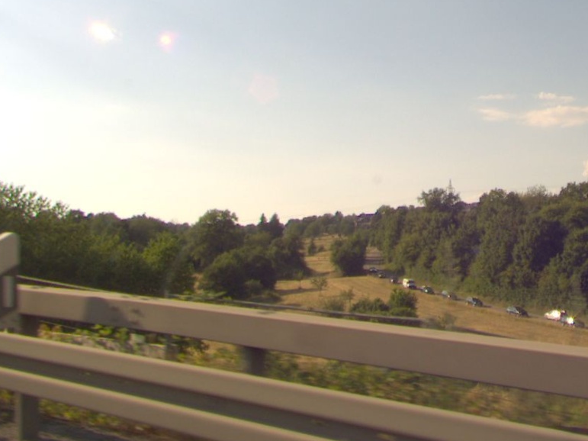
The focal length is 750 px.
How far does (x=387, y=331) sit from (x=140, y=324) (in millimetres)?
21653

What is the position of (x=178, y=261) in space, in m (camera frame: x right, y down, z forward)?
(-8.33, 2.90, 60.09)

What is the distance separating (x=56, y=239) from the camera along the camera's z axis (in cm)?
5831

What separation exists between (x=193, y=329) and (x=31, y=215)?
15023mm

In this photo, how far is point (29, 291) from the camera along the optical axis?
509 centimetres

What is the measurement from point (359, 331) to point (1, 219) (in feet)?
96.9

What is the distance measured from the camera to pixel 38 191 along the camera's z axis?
210 ft

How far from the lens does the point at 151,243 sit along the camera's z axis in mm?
61658

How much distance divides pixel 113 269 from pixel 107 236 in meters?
5.51

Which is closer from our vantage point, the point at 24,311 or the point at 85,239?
the point at 24,311

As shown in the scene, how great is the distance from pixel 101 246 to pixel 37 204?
5.78 m

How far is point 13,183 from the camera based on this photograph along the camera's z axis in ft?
205

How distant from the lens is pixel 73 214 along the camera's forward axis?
2539 inches

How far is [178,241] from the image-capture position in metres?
60.8

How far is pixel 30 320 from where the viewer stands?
5.16 m

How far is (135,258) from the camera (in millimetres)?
58475

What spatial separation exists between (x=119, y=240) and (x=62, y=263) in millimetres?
10340

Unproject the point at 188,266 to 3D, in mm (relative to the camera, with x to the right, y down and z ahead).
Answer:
(-7613, 3258, 60331)

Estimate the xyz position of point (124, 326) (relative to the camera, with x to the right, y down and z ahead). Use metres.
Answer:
(-11.43, 7.04, 57.04)
